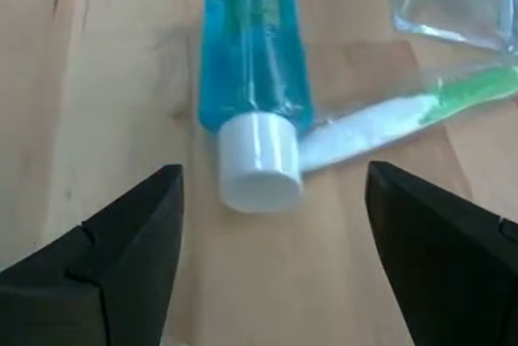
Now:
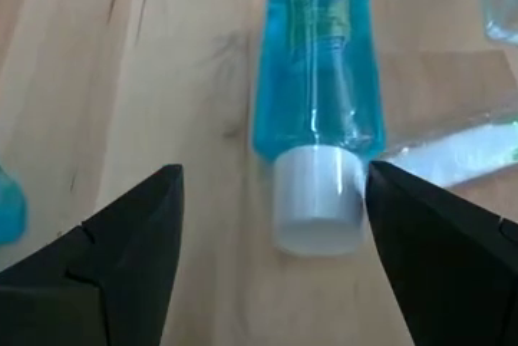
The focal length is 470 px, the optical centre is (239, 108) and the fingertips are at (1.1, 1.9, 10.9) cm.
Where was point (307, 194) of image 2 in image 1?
[249, 152]
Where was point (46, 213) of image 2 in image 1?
[1, 196]
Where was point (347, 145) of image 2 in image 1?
[283, 112]
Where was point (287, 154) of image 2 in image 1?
[230, 121]
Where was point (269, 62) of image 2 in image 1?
[209, 47]
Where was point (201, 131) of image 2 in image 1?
[149, 113]
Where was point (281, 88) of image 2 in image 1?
[222, 68]
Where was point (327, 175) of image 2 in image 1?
[266, 137]
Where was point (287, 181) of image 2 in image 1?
[231, 144]
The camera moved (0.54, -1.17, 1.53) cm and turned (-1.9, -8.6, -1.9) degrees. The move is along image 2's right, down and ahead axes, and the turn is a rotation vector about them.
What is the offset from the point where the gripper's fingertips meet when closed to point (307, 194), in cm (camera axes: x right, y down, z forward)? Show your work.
Match in image 1: (249, 152)
Lens distortion: small
With the camera's turn undone = (249, 152) rotated by (1.9, 8.6, 1.9) degrees = (319, 138)
Disparity in y = 138 - 194 = -56 px
Pixels from centre = 138 - 108 = 30 px
Depth = (focal length * move down - pixels from centre * move ahead) / disparity = (470 * (-1.17) - 30 * 1.53) / (-56) = (-549.9 - 45.9) / (-56) = -595.8 / (-56) = 10.6 cm
Right of the camera = (x - centre x) * depth / focal length = (307 - 239) * 10.6 / 470 = 1.5 cm
Down from the camera = (y - centre y) * depth / focal length = (194 - 108) * 10.6 / 470 = 1.9 cm
Offset = (right, down, depth) - fingertips = (1.5, 1.9, 10.6) - (1.1, 1.9, 10.9) = (0.4, 0.0, -0.3) cm
Between the fingers? yes
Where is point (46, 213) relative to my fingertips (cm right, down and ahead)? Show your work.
Match in image 1: (1, 196)
Lens distortion: small
With the camera's turn undone = (1, 196) rotated by (1.9, 8.6, 1.9) degrees = (83, 169)
Disparity in y = 169 - 213 = -44 px
Pixels from centre = 169 - 108 = 61 px
Depth = (focal length * move down - pixels from centre * move ahead) / disparity = (470 * (-1.17) - 61 * 1.53) / (-44) = (-549.9 - 93.33) / (-44) = -643.23 / (-44) = 14.6 cm
Right of the camera = (x - centre x) * depth / focal length = (46 - 239) * 14.6 / 470 = -6.0 cm
Down from the camera = (y - centre y) * depth / focal length = (213 - 108) * 14.6 / 470 = 3.3 cm
Offset = (right, down, depth) - fingertips = (-6.0, 3.3, 14.6) - (1.1, 1.9, 10.9) = (-7.1, 1.4, 3.7) cm
Between the fingers? no
